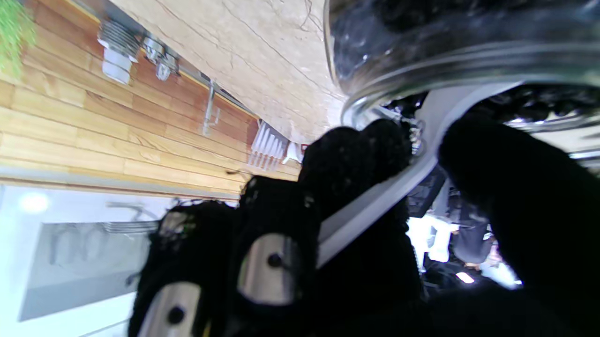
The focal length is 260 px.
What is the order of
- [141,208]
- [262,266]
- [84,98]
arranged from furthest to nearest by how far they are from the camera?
[141,208], [84,98], [262,266]

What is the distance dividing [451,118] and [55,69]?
0.460 metres

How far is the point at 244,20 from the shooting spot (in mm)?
243

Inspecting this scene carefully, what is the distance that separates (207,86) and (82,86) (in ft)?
0.839

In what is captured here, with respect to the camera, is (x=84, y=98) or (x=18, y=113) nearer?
(x=18, y=113)

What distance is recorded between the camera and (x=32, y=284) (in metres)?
0.318

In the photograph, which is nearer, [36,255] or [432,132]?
[432,132]

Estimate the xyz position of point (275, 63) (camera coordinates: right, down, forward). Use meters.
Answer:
(-0.029, -0.126, 0.312)

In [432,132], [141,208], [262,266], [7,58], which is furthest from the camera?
[141,208]

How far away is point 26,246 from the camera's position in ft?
1.025

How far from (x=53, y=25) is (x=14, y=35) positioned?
1.86 inches

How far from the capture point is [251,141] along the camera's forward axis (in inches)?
30.40

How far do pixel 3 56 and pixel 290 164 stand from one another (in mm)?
785

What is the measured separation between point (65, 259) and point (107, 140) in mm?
177

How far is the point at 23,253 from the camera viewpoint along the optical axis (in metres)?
0.309

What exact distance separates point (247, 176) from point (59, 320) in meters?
0.486

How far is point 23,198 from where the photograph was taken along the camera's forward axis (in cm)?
30.7

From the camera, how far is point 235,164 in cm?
70.9

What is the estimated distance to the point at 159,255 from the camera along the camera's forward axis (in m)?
0.061

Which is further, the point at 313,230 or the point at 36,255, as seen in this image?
the point at 36,255

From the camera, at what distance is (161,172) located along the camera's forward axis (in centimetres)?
49.3

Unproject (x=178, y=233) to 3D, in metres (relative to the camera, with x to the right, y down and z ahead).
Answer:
(-0.030, 0.016, 0.063)

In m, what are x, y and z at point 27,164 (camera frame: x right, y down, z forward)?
(-0.335, -0.004, 0.309)
